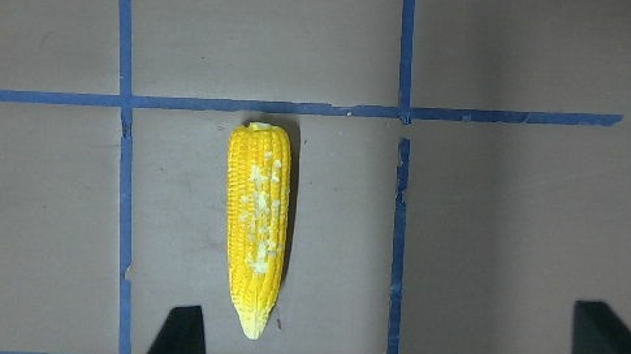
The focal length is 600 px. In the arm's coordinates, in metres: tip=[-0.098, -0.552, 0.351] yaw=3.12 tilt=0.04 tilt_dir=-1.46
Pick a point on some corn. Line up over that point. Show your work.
Corn: at (259, 221)
Spot straight below the gripper: (357, 139)
Offset right in the picture ≈ -0.080 m
Offset up in the picture ≈ -0.060 m
Picture right, in the arm's axes = (cos(yaw), sin(yaw)) = (cos(3.12), sin(3.12)) = (-1.000, 0.022)
Picture up, in the arm's axes = (-sin(yaw), cos(yaw)) = (-0.022, -1.000)
Move = offset right × picture right + offset up × picture up = -0.080 × (-1.000, 0.022) + (-0.060) × (-0.022, -1.000) = (0.081, 0.058) m
Target = tip + move = (-0.098, -0.552) + (0.081, 0.058) = (-0.017, -0.494) m
Length of the move = √(0.081² + 0.058²) = 0.100 m
Already lined up (within 0.02 m)? 0.100 ≥ 0.02, so no
